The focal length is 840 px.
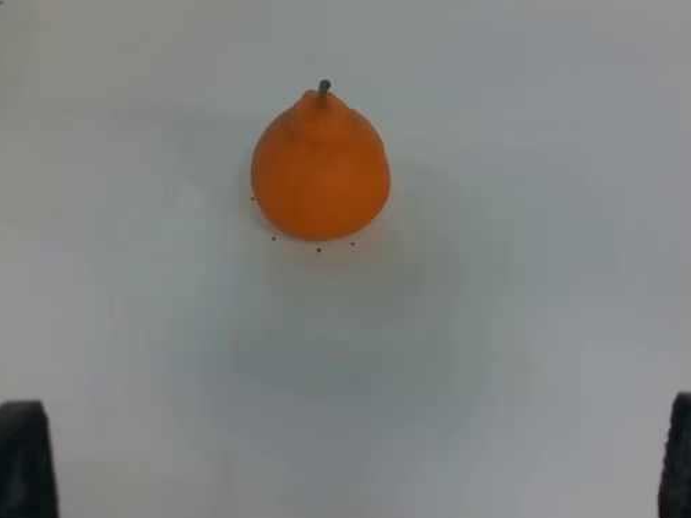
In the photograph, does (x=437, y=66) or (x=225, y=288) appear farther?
(x=437, y=66)

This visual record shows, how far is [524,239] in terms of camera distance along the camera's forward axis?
48.6 centimetres

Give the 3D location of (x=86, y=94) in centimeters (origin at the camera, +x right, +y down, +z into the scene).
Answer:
(-17.7, -11.2, 57.0)

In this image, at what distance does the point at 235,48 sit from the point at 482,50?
17.9 cm

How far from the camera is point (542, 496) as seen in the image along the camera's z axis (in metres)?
0.38

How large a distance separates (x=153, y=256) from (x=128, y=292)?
0.03 m

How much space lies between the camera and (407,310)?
44.7 centimetres

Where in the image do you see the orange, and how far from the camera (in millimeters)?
(320, 174), 442 millimeters

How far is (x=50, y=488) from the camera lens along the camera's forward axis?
0.12 m

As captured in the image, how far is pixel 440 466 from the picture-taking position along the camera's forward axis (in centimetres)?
38.7

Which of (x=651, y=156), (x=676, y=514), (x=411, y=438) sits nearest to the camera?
(x=676, y=514)

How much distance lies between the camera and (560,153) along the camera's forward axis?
0.54 metres

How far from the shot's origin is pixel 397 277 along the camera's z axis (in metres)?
0.46

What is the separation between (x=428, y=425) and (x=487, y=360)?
5.0cm

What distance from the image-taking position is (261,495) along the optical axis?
1.228ft

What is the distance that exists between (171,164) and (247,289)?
0.12 m

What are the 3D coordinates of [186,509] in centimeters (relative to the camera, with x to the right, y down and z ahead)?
(-6.9, 10.8, 36.7)

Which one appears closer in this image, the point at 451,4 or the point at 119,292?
the point at 119,292
